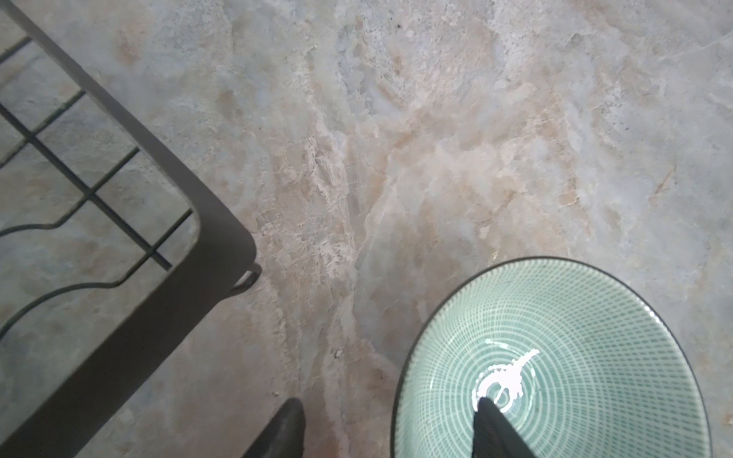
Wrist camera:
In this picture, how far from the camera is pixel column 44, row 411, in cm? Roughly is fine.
9 centimeters
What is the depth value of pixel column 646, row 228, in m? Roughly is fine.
0.18 meters
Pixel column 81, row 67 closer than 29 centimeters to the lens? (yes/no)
yes
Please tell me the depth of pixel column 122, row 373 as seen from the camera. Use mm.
107 millimeters
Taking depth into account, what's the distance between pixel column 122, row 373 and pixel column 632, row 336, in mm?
183 millimeters
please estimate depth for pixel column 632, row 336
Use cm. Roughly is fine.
12 centimeters
